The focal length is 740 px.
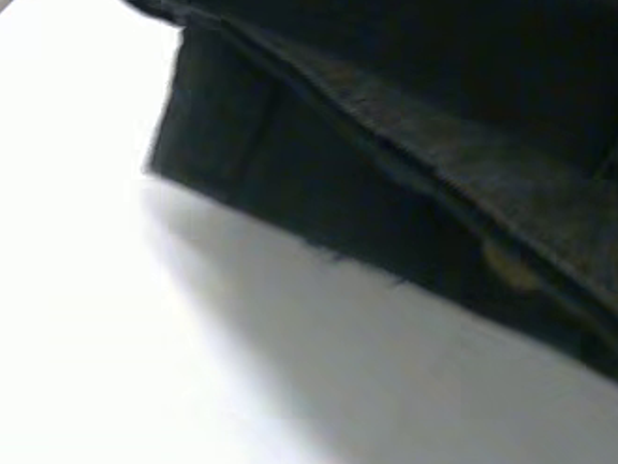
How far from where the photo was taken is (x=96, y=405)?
12.64 inches

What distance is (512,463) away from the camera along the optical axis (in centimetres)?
25.0

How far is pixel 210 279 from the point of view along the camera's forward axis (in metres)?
0.333

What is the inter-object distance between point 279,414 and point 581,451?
10.7 centimetres

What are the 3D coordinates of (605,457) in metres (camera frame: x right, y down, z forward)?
(0.093, 0.070, 0.242)

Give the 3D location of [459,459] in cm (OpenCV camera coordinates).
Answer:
(5.0, 7.6, 25.7)

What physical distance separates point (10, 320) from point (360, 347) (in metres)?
0.183

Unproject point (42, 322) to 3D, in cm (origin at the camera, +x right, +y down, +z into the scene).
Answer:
(-12.9, 4.4, 35.6)

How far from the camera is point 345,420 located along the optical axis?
0.911 feet

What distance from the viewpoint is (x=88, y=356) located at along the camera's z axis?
33.5cm

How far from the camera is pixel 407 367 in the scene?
280 mm

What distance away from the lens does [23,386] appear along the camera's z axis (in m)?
0.341

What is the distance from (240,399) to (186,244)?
0.278 feet

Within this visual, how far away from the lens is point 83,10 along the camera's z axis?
0.499m

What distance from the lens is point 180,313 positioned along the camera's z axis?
0.330 metres
